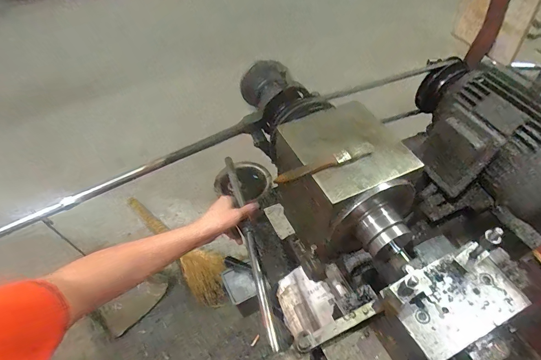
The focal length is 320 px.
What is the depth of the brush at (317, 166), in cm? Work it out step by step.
Edge pixels: (274, 179), (373, 148)
Physical size across the view ~ 14.5 cm
Apparent size = sqrt((373 - 274)**2 + (179 - 148)**2) = 104 px
Depth = focal length * physical size / apparent size = 320 * 14.5 / 104 = 44.6 cm
